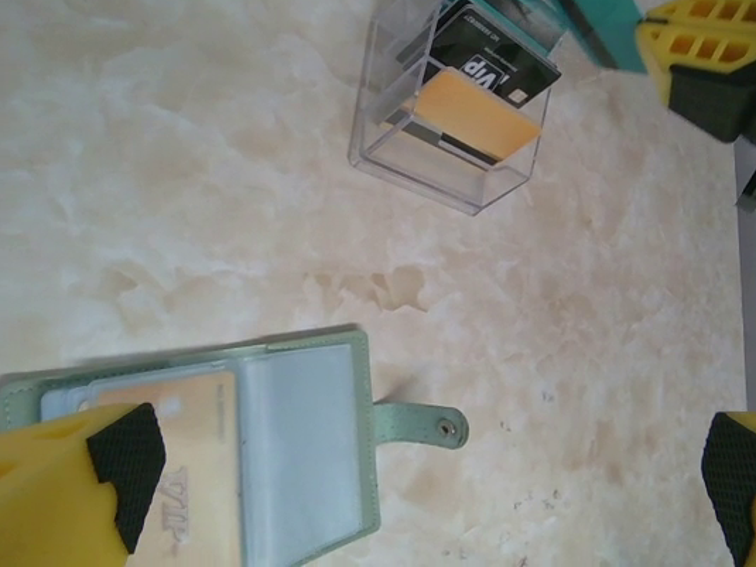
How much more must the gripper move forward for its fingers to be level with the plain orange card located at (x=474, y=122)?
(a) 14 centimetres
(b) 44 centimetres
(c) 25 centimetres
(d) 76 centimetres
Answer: c
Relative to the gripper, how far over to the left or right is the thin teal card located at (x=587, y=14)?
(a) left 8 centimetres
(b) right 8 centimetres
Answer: b
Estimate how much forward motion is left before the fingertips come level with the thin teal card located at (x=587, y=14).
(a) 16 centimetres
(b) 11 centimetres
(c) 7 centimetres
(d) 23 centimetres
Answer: d
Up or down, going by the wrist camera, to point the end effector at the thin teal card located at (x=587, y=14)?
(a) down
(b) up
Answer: b
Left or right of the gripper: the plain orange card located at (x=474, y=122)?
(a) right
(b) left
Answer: a
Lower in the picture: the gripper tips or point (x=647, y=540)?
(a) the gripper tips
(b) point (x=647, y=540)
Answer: b
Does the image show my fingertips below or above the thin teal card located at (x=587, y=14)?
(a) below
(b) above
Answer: a
